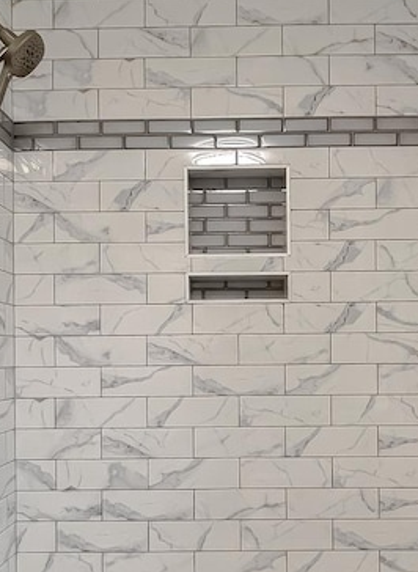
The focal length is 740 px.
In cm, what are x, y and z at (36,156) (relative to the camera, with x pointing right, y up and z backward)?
(-58, 43, -257)

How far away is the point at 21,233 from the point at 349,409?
49.5 inches

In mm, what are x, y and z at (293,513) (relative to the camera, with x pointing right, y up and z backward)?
(282, -762, -2420)

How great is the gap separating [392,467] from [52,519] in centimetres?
115

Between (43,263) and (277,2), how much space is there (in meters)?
1.17

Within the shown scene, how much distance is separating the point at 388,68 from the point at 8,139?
50.5 inches

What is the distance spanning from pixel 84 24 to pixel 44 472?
151 cm

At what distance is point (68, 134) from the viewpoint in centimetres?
256

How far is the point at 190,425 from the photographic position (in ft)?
8.08

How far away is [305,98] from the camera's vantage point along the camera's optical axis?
8.26 ft

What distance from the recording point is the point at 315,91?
2516mm

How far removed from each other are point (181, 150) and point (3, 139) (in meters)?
0.58

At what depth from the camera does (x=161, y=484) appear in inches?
96.3

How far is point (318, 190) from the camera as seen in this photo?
2.51 meters

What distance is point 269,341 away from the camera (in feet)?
8.14

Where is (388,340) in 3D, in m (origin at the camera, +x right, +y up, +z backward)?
(0.61, -0.19, -2.47)

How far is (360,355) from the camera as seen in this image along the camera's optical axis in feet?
8.09

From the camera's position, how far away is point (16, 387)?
251 cm
